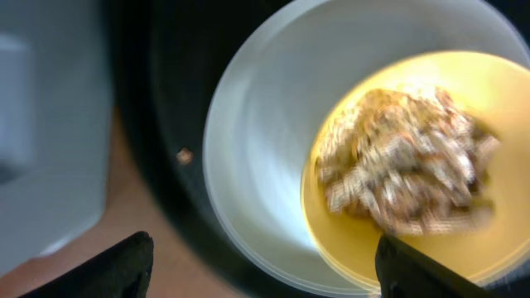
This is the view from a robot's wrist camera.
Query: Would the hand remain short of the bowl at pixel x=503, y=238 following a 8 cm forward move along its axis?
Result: No
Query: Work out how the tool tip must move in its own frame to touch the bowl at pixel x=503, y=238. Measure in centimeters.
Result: Right 12.8 cm, down 3.2 cm, forward 3.9 cm
